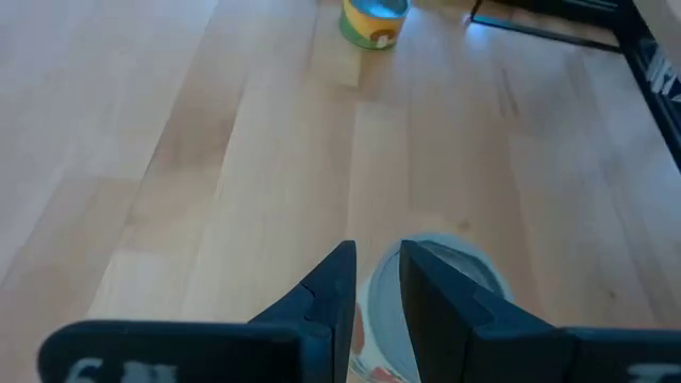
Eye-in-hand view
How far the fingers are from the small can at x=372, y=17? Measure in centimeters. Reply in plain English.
Measured from the fingertips, the small can at x=372, y=17 is 27.1 cm away.

